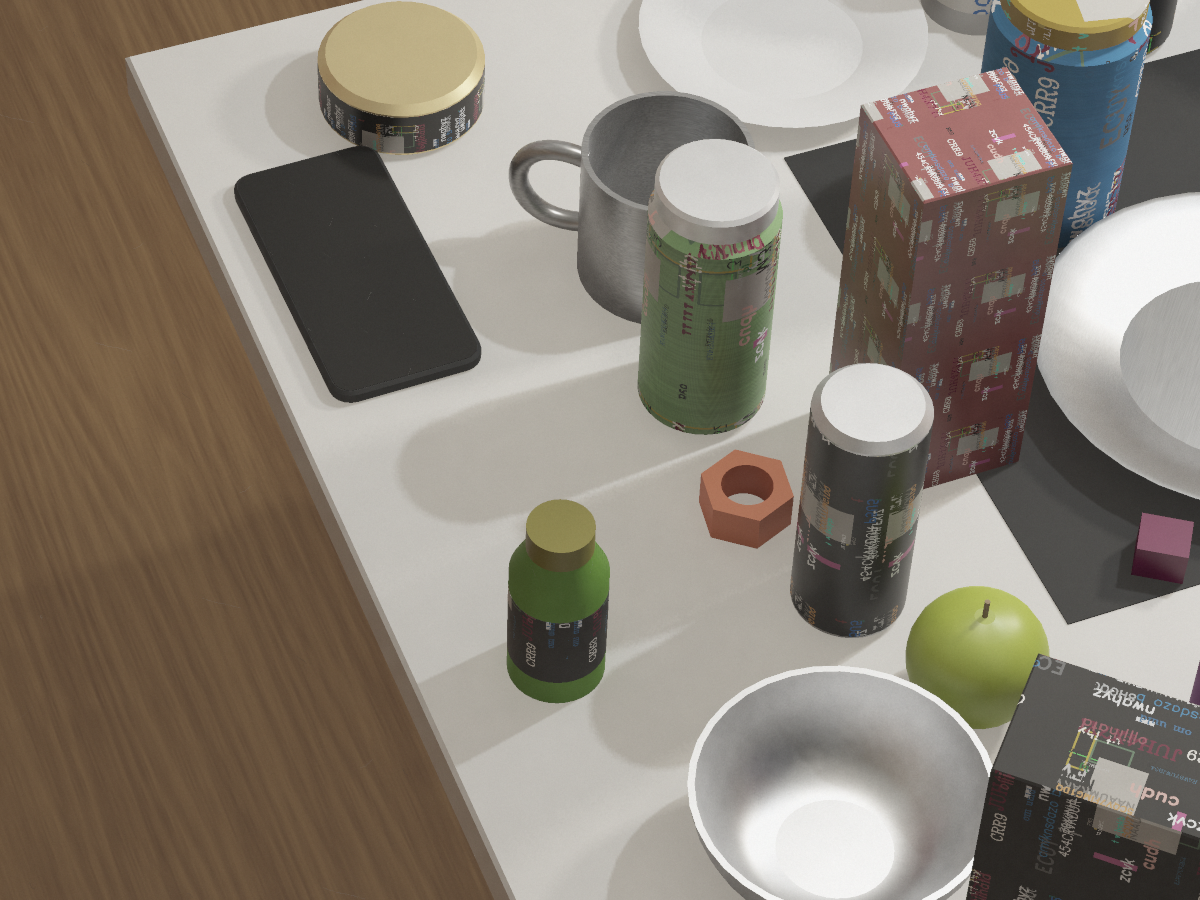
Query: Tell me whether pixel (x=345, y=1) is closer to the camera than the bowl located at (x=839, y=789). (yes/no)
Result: no
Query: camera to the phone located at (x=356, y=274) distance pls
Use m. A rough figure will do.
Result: 1.8 metres
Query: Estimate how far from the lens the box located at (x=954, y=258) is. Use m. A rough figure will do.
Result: 1.6 metres
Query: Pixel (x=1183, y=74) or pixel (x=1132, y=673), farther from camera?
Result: pixel (x=1183, y=74)
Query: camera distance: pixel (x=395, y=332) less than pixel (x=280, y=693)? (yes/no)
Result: yes
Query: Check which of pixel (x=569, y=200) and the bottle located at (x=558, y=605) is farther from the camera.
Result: pixel (x=569, y=200)
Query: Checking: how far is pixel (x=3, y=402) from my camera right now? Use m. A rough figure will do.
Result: 2.7 metres
